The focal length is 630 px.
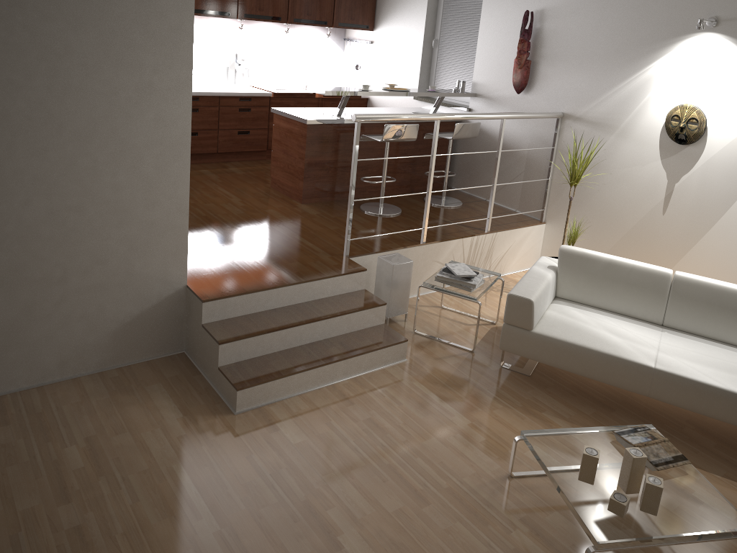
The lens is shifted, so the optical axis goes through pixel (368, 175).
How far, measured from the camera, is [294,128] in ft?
19.1

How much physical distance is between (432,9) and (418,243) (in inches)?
128

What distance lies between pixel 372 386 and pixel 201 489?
124 cm

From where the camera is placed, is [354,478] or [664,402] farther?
[664,402]

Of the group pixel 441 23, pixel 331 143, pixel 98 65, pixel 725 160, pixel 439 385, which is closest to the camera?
pixel 98 65

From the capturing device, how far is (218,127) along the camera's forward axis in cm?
698

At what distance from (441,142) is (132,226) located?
380 cm

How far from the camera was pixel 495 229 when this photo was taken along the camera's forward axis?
18.4 ft

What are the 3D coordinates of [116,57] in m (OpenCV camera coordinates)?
(-1.33, -0.62, 3.33)

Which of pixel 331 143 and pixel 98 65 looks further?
pixel 331 143

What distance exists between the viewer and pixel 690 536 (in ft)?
8.28

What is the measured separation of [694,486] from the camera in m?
2.81

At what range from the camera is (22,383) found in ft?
11.3

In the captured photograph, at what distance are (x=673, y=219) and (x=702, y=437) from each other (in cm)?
186

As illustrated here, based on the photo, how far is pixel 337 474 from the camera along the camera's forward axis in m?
3.04

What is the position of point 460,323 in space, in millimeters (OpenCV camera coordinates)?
(689, 1111, 4733)

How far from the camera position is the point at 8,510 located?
104 inches

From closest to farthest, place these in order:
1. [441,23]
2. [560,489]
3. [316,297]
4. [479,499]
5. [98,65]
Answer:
[560,489], [479,499], [98,65], [316,297], [441,23]

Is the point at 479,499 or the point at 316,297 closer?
the point at 479,499

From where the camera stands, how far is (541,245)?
19.8ft

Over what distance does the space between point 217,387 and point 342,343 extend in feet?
2.63

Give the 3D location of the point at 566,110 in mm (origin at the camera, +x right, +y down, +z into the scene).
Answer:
(1796, -589, 5707)

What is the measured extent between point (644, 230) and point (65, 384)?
4.36 meters
